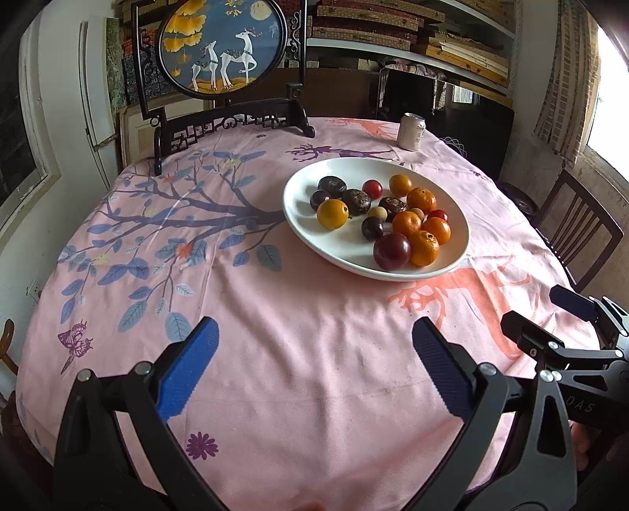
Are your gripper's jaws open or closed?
Open
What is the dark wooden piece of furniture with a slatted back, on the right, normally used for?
Sitting on
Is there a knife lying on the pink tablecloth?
No, there is no knife on the tablecloth.
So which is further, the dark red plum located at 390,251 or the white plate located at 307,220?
The white plate, by depth.
